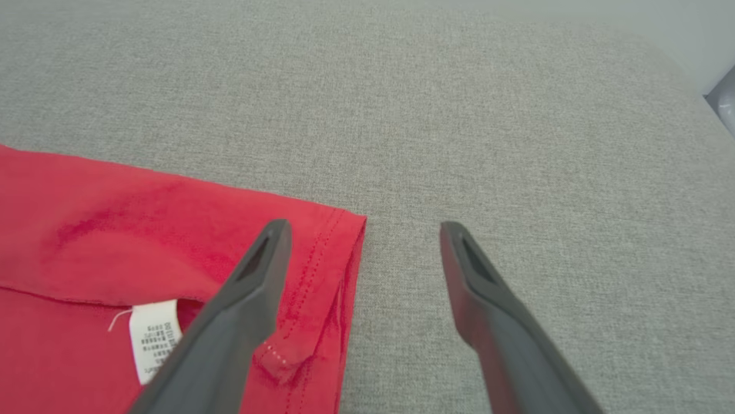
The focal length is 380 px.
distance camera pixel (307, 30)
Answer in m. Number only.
0.305

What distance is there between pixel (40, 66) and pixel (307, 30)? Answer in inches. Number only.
7.8

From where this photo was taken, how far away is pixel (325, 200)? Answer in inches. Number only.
8.2

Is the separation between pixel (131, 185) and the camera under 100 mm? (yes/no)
no

